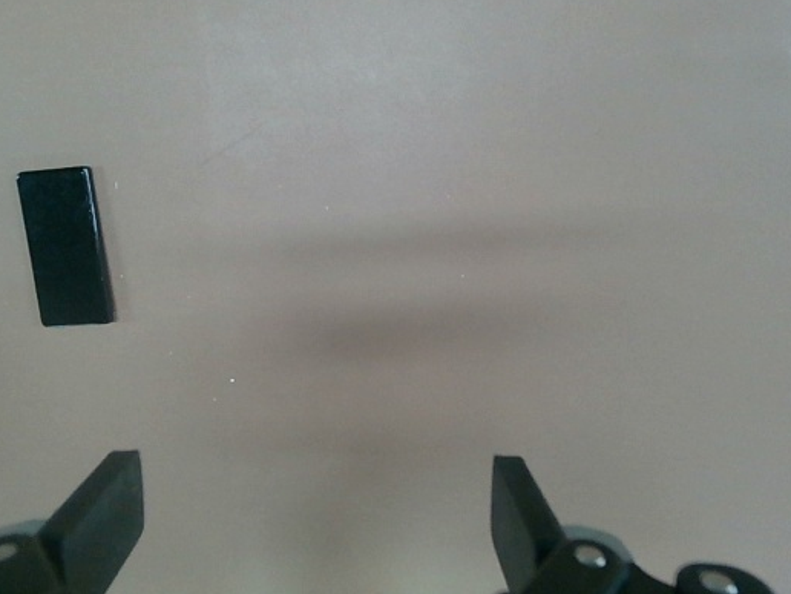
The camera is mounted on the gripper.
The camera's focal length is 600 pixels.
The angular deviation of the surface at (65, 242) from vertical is 89°.
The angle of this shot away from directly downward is 15°.
